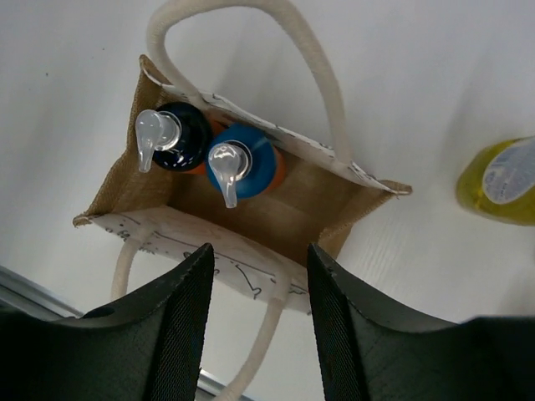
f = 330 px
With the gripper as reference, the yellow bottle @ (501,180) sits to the right.
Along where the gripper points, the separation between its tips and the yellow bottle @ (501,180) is 12.1 cm.
